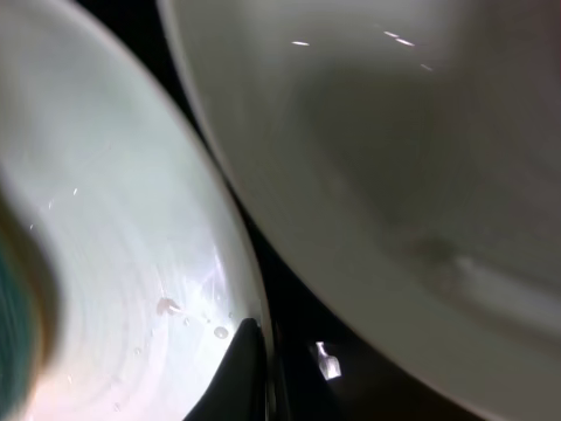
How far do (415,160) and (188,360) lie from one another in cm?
7.9

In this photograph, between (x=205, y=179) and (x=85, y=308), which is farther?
(x=85, y=308)

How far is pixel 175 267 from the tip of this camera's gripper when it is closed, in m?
0.029

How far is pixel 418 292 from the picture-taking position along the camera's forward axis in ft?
0.288

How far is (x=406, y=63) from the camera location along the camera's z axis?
0.261 ft

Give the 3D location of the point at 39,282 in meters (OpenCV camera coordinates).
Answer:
(-0.074, 0.022, 0.111)

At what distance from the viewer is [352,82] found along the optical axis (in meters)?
0.082

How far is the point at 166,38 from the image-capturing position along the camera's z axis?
0.084 meters

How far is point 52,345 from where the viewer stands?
11.6 centimetres

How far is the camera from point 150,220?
0.097m

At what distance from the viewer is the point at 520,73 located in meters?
0.076

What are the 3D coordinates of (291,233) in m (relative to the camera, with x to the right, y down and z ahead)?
(0.002, 0.005, 0.086)

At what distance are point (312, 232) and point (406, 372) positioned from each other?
43 mm

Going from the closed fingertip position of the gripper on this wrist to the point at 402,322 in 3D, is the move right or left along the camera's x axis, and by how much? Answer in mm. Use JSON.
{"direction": "right", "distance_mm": 34}

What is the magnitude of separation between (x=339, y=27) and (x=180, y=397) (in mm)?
104

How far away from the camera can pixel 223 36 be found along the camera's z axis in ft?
0.270

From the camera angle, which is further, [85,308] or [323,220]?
[85,308]

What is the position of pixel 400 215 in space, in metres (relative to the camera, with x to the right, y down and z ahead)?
(0.027, 0.001, 0.087)

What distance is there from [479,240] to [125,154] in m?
0.086

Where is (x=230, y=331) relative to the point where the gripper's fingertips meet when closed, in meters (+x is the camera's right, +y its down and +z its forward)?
(-0.007, -0.003, 0.005)

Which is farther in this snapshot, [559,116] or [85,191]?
[85,191]

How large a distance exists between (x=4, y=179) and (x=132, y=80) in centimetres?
5.3

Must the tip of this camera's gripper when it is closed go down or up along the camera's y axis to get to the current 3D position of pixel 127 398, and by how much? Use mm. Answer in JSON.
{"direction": "down", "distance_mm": 23}

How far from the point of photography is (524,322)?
0.088 m
